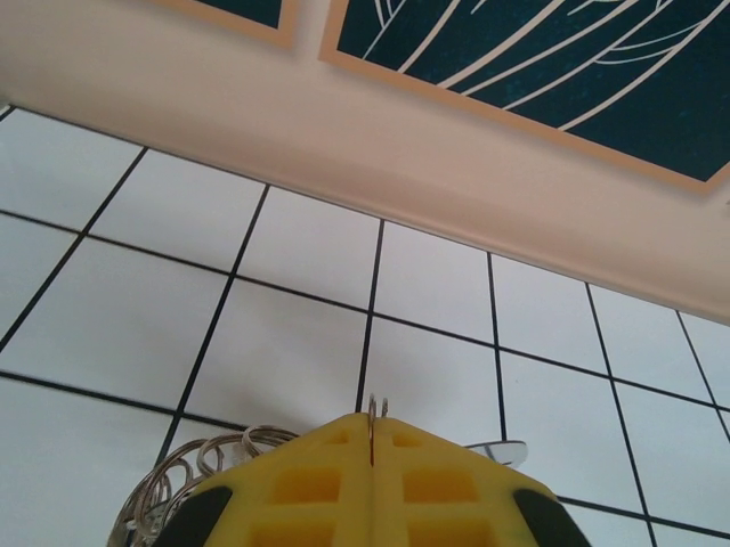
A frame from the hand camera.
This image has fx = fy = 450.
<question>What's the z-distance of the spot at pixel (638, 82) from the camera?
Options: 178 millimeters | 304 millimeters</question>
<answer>304 millimeters</answer>
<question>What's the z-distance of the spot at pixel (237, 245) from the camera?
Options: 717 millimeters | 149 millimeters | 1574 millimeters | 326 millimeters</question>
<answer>326 millimeters</answer>
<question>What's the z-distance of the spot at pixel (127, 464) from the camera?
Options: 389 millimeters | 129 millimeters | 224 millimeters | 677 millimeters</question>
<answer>224 millimeters</answer>
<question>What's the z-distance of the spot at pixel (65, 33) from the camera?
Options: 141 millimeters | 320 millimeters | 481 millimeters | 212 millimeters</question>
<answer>320 millimeters</answer>
